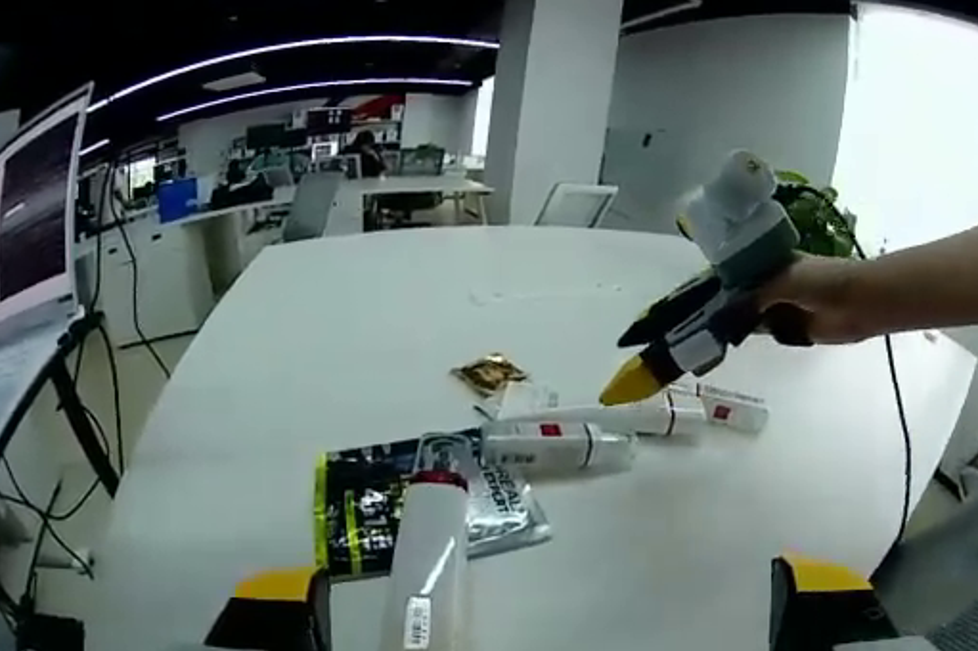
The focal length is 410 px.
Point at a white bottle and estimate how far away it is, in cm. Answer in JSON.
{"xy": [531, 445], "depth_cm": 29.6}
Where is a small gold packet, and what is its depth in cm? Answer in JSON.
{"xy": [492, 372], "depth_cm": 43.1}
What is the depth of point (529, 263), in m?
0.817
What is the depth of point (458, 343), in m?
0.481
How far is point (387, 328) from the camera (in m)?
0.496
